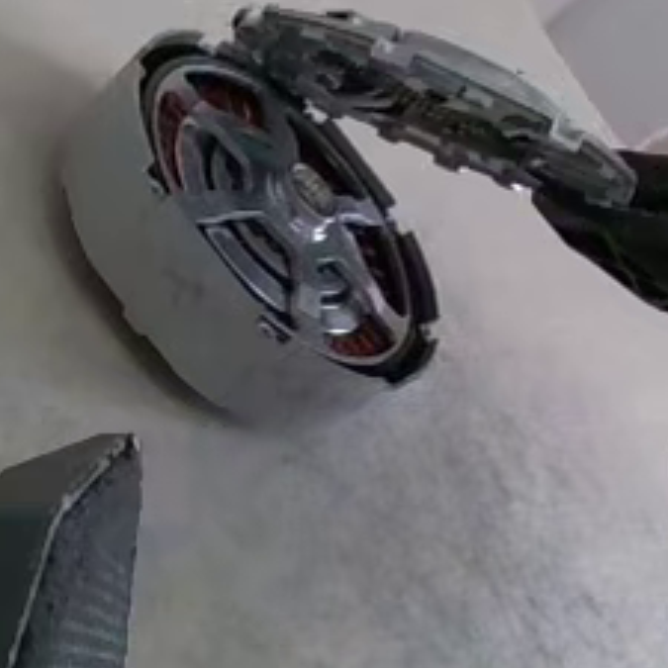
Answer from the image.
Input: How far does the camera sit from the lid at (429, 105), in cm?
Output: Approx. 25.5 centimeters.
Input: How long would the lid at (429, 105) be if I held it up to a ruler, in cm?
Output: Approx. 9.8 centimeters.
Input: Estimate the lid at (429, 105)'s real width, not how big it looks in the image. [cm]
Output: Approx. 2.5 centimeters.
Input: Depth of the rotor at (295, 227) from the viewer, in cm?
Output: Approx. 24.4 centimeters.
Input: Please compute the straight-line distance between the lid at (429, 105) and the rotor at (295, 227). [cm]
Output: Approx. 4.2 centimeters.
